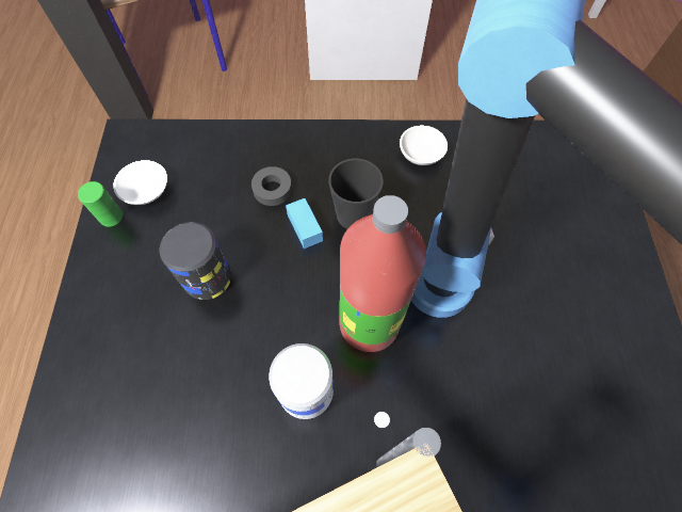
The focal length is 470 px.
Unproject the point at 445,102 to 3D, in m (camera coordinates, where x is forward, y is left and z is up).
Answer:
(2.119, -0.472, 0.687)

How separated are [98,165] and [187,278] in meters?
0.34

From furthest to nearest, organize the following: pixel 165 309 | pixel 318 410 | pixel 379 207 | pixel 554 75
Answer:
1. pixel 165 309
2. pixel 318 410
3. pixel 379 207
4. pixel 554 75

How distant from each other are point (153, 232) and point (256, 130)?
25.5 cm

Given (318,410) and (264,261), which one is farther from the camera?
(264,261)

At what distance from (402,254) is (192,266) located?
11.80 inches

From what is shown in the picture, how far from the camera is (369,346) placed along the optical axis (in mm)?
642

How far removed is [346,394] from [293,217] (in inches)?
10.91

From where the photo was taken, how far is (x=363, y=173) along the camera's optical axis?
2.356 feet

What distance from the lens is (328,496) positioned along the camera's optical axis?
294 millimetres

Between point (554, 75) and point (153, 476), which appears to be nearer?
point (554, 75)

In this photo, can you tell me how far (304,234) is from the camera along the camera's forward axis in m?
0.72

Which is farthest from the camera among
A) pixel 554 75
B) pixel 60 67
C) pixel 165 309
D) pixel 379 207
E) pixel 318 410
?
pixel 60 67

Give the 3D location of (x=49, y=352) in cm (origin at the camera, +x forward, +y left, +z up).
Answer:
(66.8, 41.3, -13.7)

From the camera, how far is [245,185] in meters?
0.80

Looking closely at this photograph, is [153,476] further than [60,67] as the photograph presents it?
No

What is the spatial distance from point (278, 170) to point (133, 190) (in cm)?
24.3

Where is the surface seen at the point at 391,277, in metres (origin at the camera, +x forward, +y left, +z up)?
(0.453, -0.049, -0.021)

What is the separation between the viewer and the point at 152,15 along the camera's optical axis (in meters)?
2.37

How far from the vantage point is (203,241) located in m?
0.62

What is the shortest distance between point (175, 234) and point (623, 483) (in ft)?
2.17

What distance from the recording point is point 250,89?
215.0cm

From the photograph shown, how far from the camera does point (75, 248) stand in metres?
0.74
